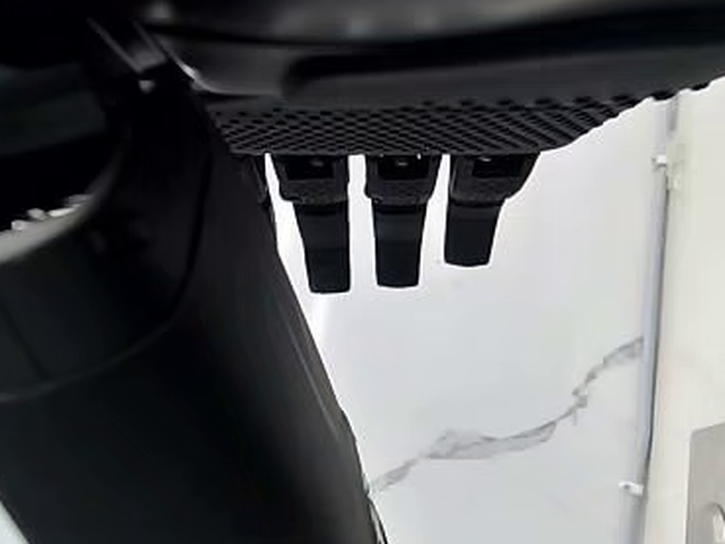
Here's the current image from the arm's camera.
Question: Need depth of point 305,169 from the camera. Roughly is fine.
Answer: 14 centimetres

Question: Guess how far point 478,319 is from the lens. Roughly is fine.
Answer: 46 centimetres

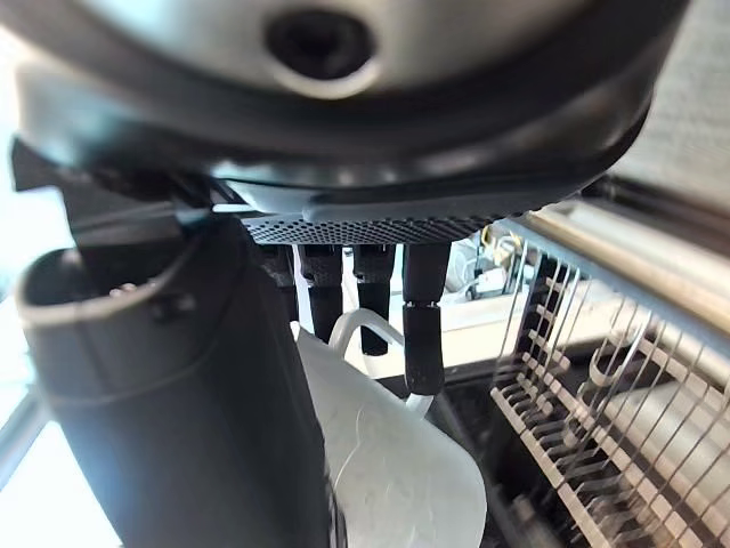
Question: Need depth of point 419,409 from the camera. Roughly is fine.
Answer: 15 centimetres

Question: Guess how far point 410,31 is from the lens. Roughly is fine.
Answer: 4 centimetres

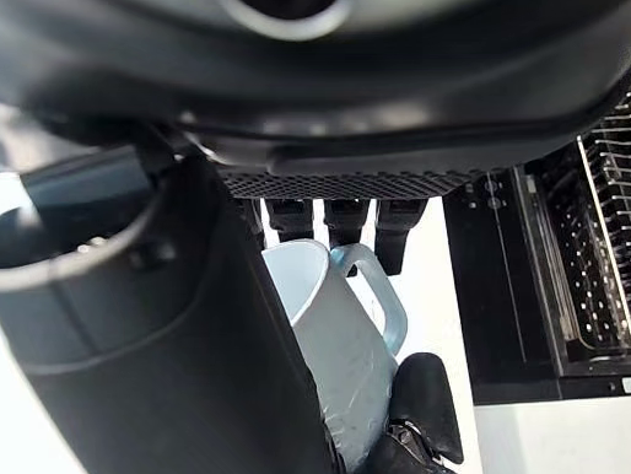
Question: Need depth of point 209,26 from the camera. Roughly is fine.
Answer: 4 centimetres

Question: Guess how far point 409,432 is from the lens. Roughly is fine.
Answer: 11 centimetres

